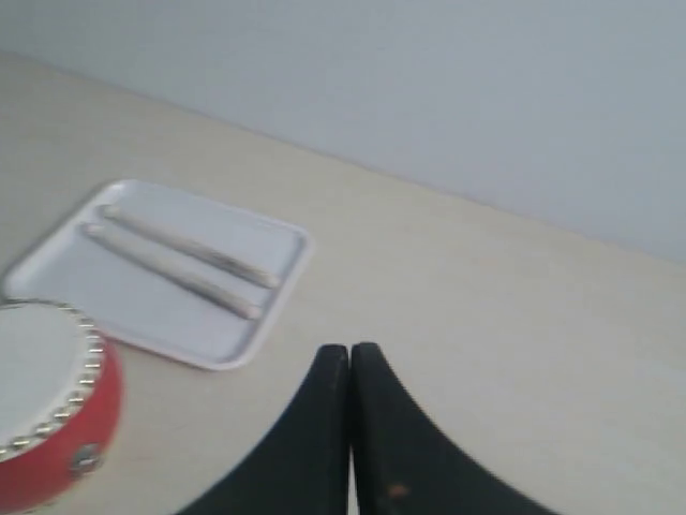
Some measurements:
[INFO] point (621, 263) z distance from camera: 63 centimetres
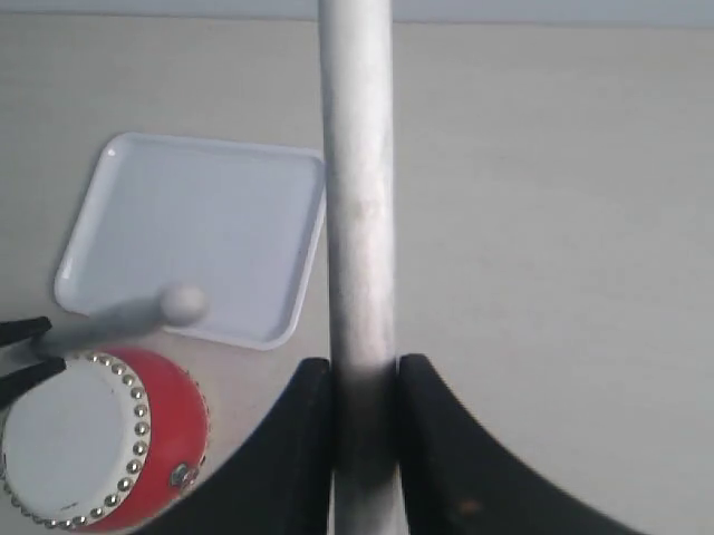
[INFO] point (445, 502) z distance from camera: 7 centimetres
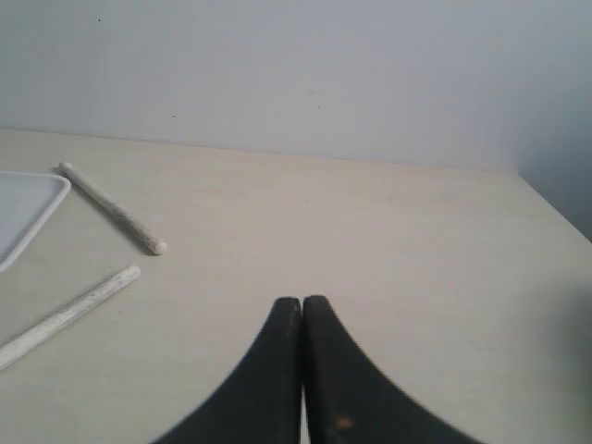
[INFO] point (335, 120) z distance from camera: 69 centimetres
